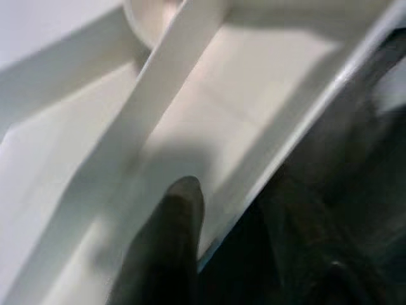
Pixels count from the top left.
distance from the spot at (105, 253) to the spot at (194, 122) (centimetres) = 8.9
distance from the spot at (292, 66) to the spot at (280, 85) (centimetres) = 1.0
distance from the spot at (219, 124) to the spot at (264, 49) (centimetres) = 4.4
